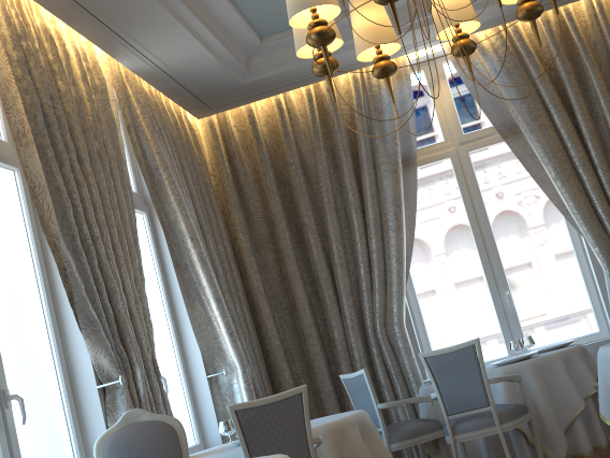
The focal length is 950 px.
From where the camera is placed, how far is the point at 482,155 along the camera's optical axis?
643 inches

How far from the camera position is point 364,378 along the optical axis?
25.7 feet

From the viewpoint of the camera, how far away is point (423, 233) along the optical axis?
16.4m

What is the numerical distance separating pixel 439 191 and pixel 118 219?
33.4ft

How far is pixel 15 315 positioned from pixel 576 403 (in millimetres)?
4323

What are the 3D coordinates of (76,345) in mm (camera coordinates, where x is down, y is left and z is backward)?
(765, 1500, -6327)

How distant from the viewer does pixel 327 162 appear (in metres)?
9.76

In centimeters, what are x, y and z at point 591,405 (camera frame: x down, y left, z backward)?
(144, -233, -774)

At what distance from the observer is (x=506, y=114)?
31.6ft

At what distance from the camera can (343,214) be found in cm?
980

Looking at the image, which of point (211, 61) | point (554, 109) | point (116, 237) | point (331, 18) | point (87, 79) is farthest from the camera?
point (554, 109)

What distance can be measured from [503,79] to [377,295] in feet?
8.22

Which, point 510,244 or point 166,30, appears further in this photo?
point 510,244

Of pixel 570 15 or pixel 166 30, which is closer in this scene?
pixel 166 30

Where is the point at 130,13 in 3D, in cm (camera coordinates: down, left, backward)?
(-160, 130, -707)

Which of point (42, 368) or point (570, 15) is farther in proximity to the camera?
point (570, 15)

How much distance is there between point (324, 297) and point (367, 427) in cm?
307

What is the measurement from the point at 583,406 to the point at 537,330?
8449mm

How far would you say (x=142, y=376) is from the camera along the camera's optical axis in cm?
639

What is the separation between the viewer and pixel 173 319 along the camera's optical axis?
8.67 m

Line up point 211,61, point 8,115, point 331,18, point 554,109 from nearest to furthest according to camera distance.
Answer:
point 331,18 → point 8,115 → point 211,61 → point 554,109

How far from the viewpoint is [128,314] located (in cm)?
651

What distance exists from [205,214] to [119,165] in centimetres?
185
